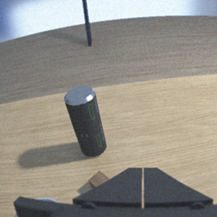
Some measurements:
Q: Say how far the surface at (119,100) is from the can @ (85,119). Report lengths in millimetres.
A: 213
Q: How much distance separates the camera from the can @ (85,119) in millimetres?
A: 328
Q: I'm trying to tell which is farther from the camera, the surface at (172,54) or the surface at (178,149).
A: surface at (172,54)
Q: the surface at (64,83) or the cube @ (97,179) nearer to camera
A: cube @ (97,179)
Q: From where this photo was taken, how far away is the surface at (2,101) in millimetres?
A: 1919
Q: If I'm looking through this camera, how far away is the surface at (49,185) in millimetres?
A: 347
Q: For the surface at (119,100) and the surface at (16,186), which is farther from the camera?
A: surface at (119,100)
